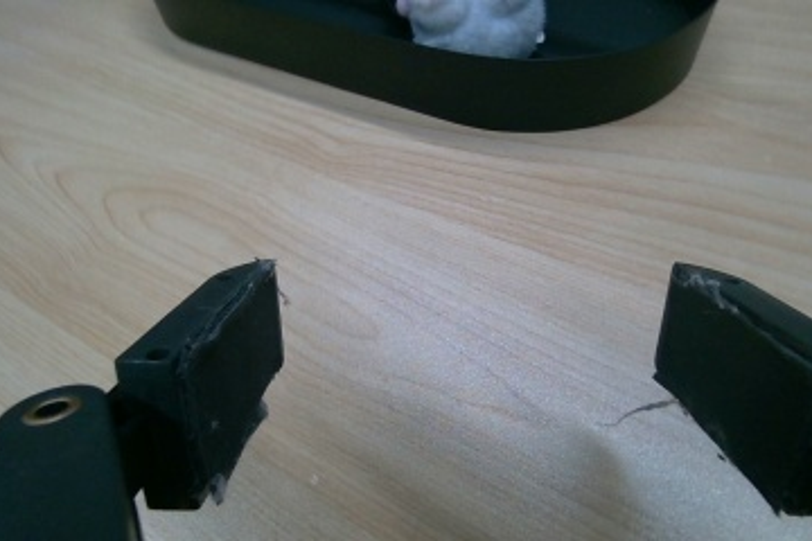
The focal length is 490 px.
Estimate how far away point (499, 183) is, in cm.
17.2
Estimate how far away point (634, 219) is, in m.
0.16
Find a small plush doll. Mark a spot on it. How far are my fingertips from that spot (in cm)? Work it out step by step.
Where the fingertips would meet: at (466, 298), depth ≈ 11.2 cm
Small plush doll: at (477, 28), depth ≈ 17.6 cm
Forward = object depth - fingertip depth = 17.6 - 11.2 = 6.4 cm
Right of the fingertips ≈ 0.9 cm
Down from the fingertips ≈ -9.4 cm
Total distance = √(forward² + right² + down²) = √(6.4² + 0.9² + (-9.4)²) = 11.4 cm
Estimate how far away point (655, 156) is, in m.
0.17
